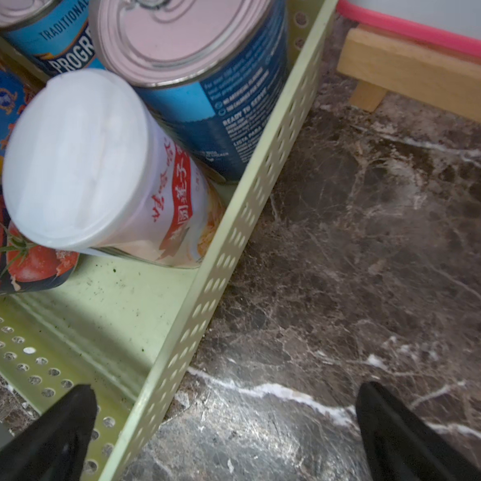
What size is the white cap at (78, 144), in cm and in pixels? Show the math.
Physical size ≈ 6.2 cm
Edges: (68, 249), (86, 69)
Size in the image = √((86 - 68)² + (249 - 69)²) = 181 px
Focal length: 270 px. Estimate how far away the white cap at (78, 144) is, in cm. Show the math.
Depth = focal length × physical size / size in the image = 270 × 6.2 / 181 = 9.2 cm
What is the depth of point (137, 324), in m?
0.221
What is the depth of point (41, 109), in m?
0.105
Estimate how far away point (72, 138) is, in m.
0.099
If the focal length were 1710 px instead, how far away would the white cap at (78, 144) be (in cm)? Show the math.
Depth = focal length × physical size / size in the image = 1710 × 6.2 / 181 = 58.6 cm
